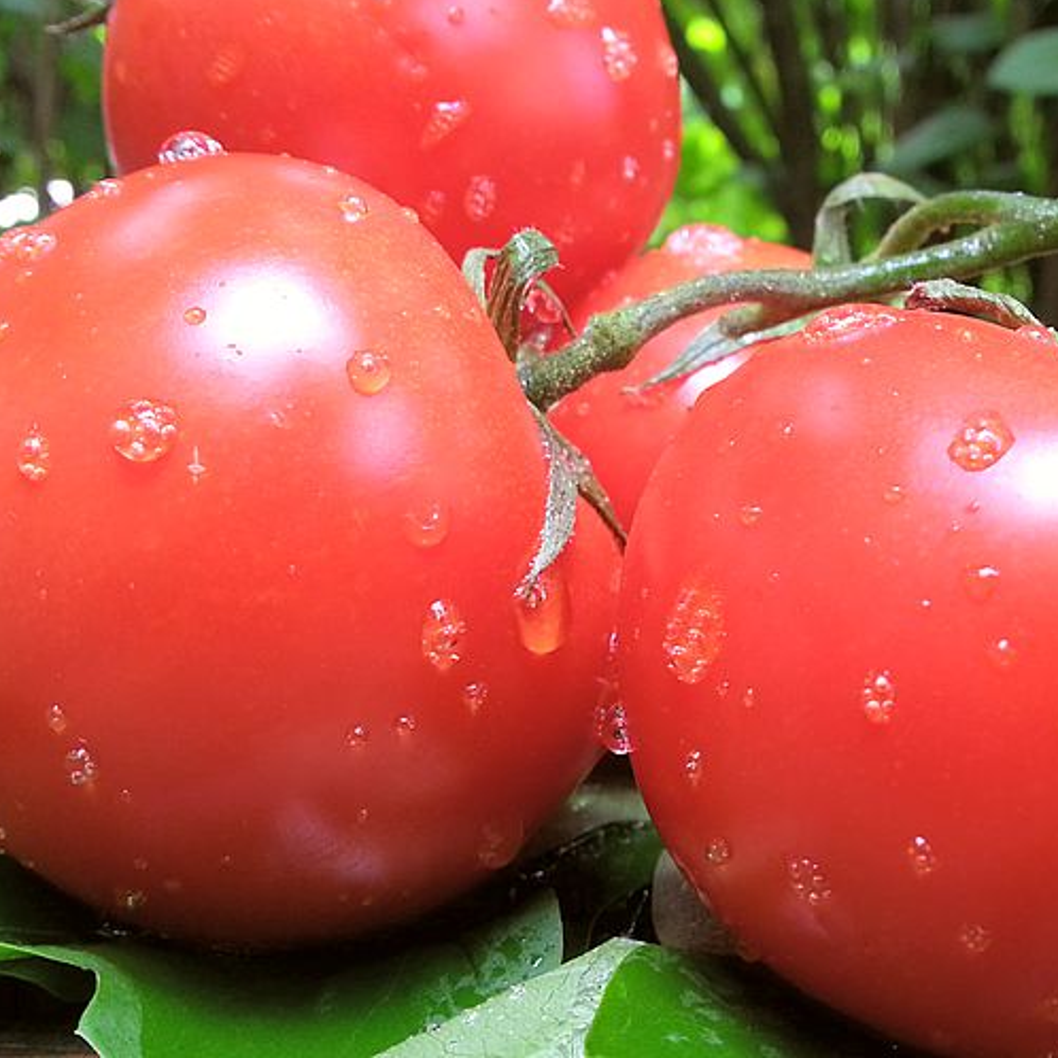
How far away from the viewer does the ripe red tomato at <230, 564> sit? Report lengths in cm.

approximately 20.9 cm

